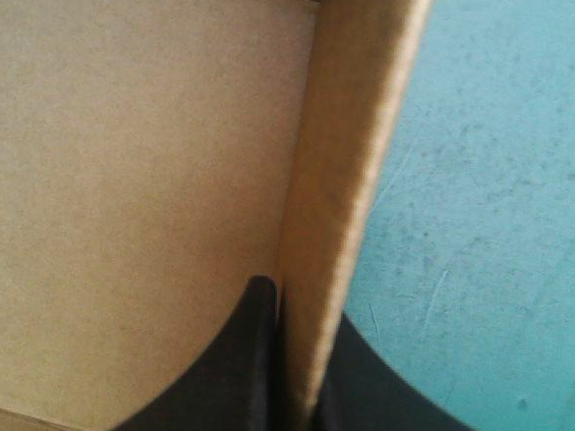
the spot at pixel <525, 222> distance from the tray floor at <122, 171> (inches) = 7
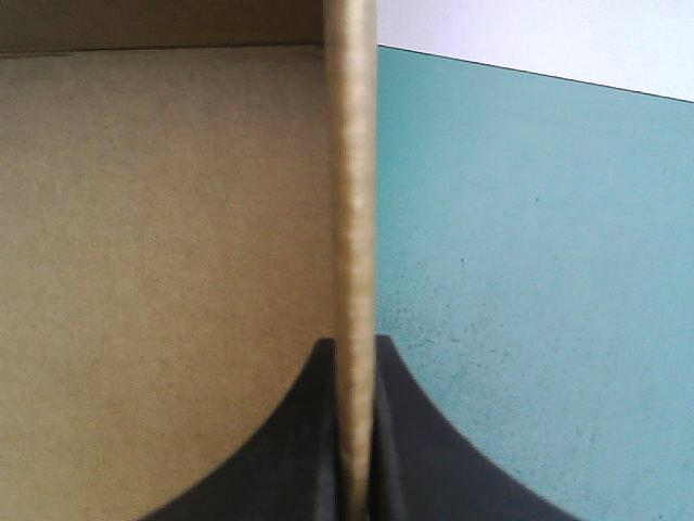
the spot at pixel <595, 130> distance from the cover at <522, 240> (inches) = 5
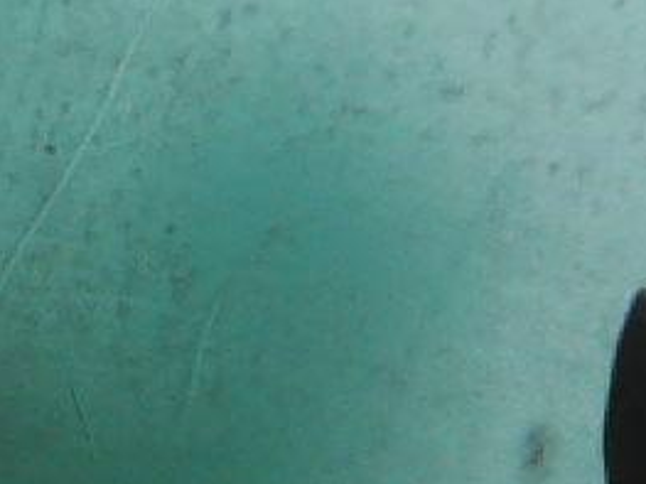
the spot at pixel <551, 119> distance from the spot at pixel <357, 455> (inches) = 3
